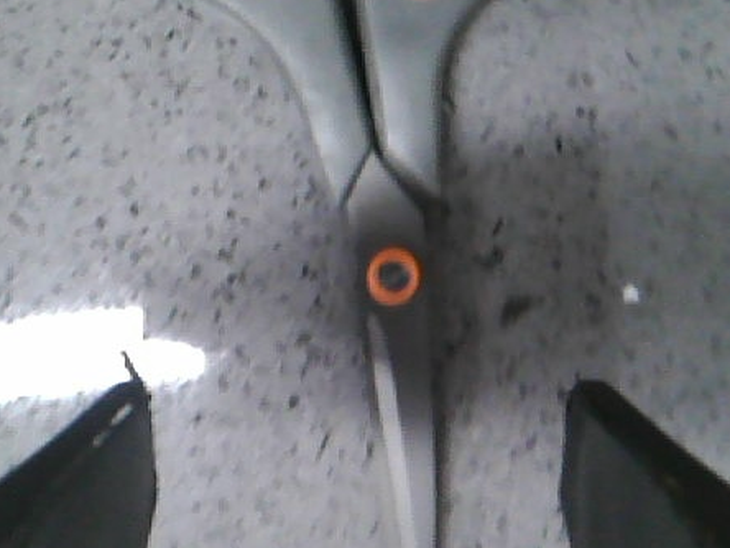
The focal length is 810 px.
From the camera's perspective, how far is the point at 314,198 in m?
0.171

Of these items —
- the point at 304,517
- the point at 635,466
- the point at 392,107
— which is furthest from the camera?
the point at 304,517

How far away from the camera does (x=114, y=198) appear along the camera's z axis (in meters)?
0.171

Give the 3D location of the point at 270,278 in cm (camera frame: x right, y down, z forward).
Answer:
(-2.0, 0.1, 17.3)

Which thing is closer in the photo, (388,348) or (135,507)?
(135,507)

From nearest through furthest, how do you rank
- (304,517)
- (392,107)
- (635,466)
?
(635,466)
(392,107)
(304,517)

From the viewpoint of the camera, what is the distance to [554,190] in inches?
6.72

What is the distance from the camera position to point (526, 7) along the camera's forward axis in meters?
0.166

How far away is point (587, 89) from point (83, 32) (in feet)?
0.349

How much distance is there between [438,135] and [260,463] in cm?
8.0

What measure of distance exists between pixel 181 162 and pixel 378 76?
46mm

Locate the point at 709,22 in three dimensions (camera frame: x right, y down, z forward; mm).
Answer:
(71, -52, 166)

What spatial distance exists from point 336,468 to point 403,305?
4.0cm

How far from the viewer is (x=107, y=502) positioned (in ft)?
0.303

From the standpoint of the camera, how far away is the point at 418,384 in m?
0.169

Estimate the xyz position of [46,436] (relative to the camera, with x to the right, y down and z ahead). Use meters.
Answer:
(-0.069, 0.035, 0.178)

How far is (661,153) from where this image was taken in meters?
0.170

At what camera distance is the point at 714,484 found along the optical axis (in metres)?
0.083

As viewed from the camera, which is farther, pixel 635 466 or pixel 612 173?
pixel 612 173

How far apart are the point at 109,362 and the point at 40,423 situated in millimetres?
20

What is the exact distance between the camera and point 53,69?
16.8 cm

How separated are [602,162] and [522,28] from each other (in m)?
0.033
